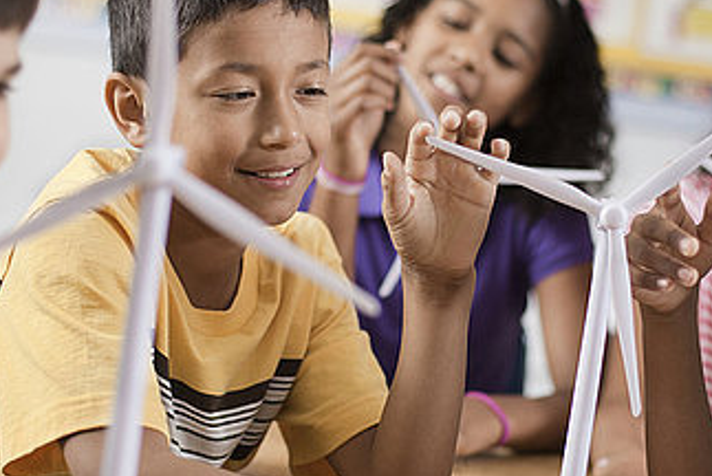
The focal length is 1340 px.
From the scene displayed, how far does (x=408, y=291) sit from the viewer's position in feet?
4.95

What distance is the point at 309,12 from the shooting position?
149cm

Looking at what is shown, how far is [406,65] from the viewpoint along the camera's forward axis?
7.88 ft

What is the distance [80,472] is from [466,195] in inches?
19.9

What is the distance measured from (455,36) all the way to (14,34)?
1.46 m

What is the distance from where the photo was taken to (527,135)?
2.52 meters

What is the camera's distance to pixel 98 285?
1259mm

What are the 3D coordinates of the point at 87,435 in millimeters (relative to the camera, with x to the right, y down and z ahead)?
(-229, 168, 1150)

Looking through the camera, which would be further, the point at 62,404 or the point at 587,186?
the point at 587,186

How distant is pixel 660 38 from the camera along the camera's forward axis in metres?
3.86

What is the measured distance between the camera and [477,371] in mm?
2347

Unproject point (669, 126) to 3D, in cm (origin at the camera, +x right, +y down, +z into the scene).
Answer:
(92, -33, 387)

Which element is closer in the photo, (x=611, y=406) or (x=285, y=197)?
(x=285, y=197)

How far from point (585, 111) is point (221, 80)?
50.2 inches

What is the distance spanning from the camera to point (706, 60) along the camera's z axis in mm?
3856

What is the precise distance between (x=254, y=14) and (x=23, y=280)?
0.38 meters

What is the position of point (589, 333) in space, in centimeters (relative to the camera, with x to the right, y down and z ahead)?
(21, 9, 119)

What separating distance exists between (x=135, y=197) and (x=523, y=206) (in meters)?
1.11

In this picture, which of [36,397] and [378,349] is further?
[378,349]

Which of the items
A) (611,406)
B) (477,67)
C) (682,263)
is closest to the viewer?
(682,263)

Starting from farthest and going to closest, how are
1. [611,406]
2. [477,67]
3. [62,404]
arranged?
1. [477,67]
2. [611,406]
3. [62,404]

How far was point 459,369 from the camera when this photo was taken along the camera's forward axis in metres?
1.51

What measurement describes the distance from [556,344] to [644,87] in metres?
1.78
